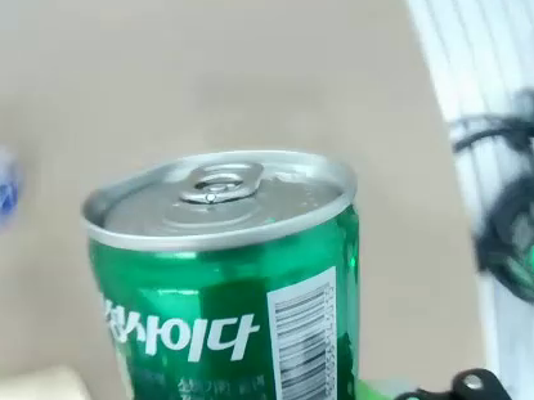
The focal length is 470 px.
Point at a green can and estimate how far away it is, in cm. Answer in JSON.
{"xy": [225, 254], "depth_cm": 8.0}
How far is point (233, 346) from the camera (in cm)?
8.6
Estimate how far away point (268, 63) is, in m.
0.31
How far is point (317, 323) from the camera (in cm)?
8.9
